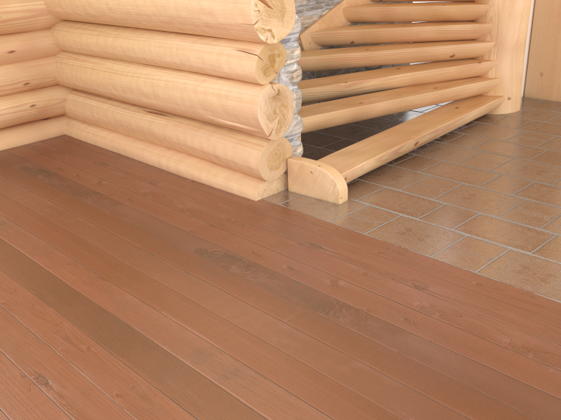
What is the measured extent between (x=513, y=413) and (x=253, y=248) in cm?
201

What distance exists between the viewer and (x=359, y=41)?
6896 mm

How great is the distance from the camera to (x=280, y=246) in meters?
4.30

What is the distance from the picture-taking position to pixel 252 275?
395cm

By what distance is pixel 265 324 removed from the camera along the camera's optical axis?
11.3ft

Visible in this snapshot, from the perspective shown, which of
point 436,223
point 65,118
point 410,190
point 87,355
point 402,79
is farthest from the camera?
point 65,118

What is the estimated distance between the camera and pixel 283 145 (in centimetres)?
507

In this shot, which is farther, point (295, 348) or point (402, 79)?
point (402, 79)

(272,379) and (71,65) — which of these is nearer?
(272,379)

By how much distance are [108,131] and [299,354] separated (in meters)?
4.12

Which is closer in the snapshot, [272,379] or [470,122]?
[272,379]

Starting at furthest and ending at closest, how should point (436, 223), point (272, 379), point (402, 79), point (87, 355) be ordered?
1. point (402, 79)
2. point (436, 223)
3. point (87, 355)
4. point (272, 379)

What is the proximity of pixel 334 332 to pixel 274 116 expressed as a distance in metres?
2.01

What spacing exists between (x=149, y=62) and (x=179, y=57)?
1.61 ft

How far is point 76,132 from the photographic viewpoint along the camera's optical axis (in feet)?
22.6

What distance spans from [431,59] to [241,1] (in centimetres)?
295

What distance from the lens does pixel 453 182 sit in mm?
5257

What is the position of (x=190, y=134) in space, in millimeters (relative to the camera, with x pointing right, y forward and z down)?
(-766, 5528, -637)

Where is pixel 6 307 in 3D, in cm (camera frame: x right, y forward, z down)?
(-158, 369, 56)

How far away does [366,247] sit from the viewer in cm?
424

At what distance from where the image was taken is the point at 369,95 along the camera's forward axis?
245 inches

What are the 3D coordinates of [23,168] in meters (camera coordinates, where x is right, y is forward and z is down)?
(-2.39, 6.01, -0.39)

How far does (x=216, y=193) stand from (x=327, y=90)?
1647 millimetres
